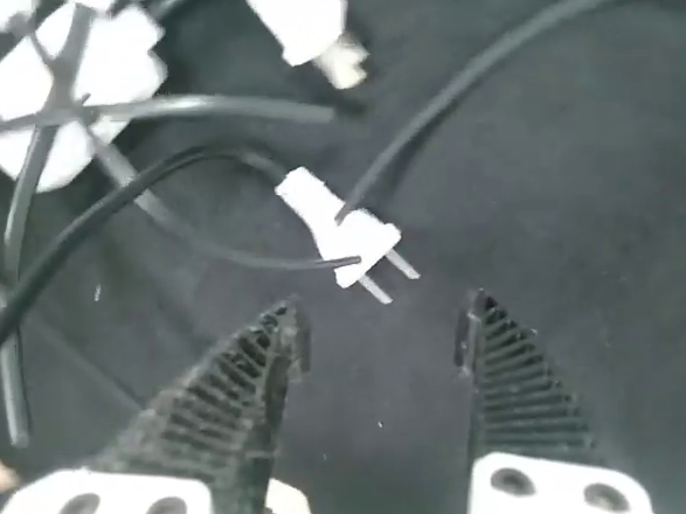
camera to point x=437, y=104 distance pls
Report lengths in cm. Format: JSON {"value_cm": 17.1}
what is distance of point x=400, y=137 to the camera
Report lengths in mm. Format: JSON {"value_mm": 174}
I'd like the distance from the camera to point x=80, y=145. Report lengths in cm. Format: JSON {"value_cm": 15.2}
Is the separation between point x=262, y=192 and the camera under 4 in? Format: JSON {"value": false}
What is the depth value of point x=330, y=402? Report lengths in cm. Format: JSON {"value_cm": 20.4}
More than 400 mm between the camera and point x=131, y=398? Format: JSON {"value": false}
